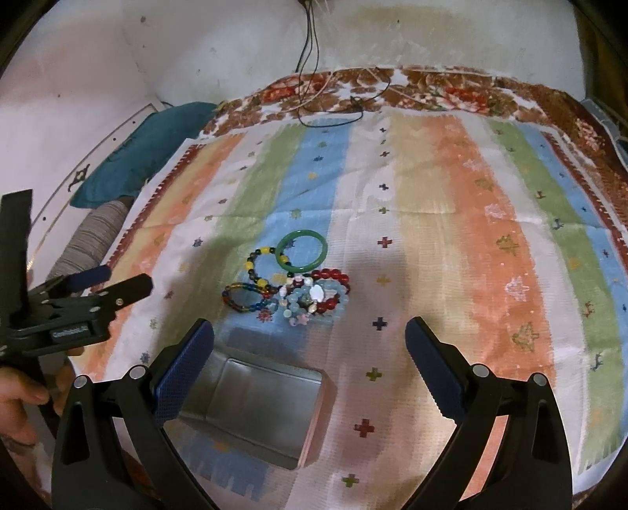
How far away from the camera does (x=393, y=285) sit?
27.8 cm

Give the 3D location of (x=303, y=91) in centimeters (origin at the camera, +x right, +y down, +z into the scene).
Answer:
(-3.9, -62.2, 76.0)

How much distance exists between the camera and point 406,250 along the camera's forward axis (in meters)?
0.301

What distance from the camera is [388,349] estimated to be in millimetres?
234

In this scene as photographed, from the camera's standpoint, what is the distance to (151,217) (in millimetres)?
543

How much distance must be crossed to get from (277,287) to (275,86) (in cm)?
89.4

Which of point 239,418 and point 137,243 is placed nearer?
point 239,418

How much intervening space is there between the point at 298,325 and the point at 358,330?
73 millimetres

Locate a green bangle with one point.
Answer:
(301, 251)

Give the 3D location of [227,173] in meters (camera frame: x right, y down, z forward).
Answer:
(-0.215, -0.208, 0.553)

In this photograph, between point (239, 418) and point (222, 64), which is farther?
point (222, 64)

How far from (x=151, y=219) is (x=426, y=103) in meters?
0.854

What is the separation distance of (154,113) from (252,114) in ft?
2.043

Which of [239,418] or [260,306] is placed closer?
[239,418]

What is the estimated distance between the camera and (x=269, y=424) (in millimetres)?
211

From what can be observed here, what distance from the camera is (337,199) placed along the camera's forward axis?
39.2 cm

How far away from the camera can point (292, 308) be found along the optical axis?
284mm

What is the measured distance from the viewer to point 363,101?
2.059 ft
